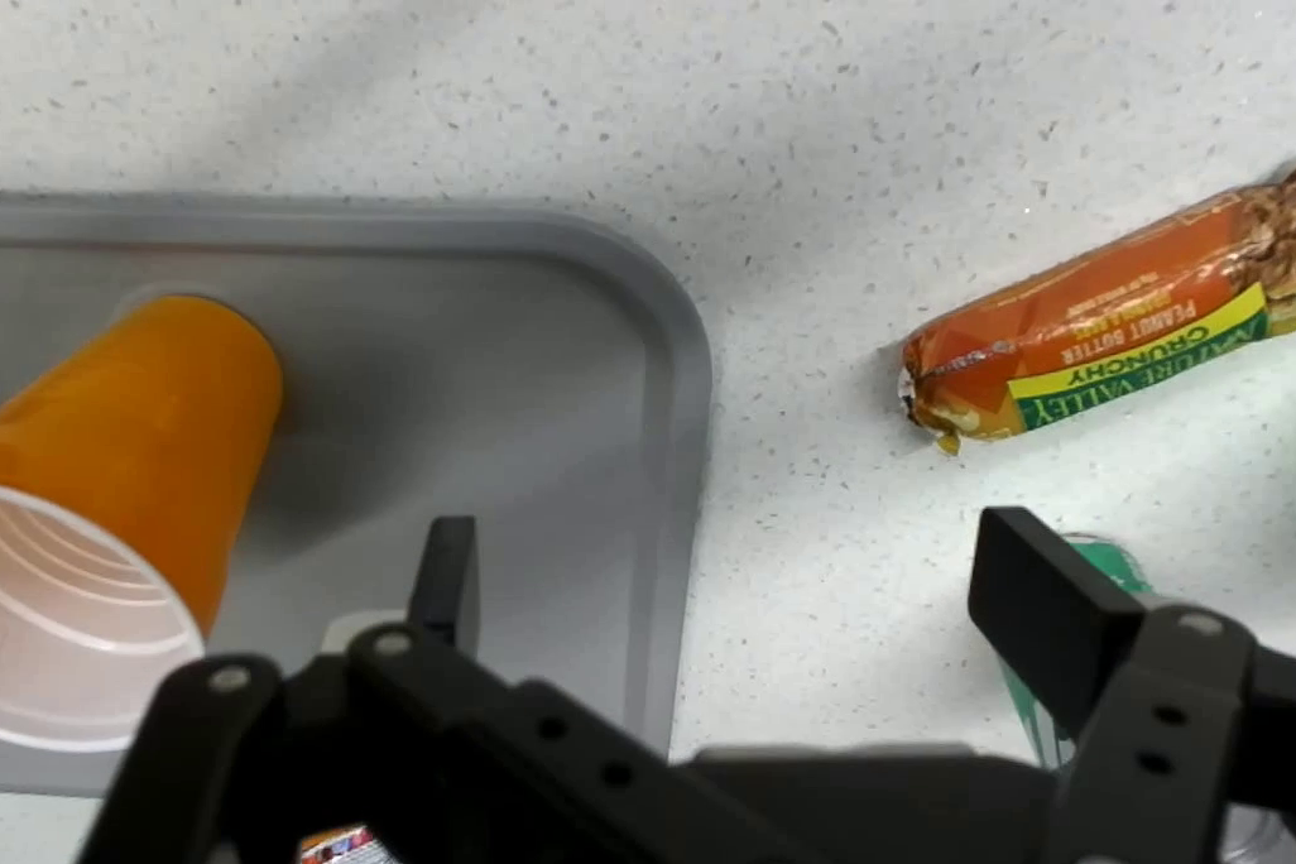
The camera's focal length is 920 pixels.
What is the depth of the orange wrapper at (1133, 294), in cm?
26.3
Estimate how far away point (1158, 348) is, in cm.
26.0
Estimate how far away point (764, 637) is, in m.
0.381
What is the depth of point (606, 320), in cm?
29.4
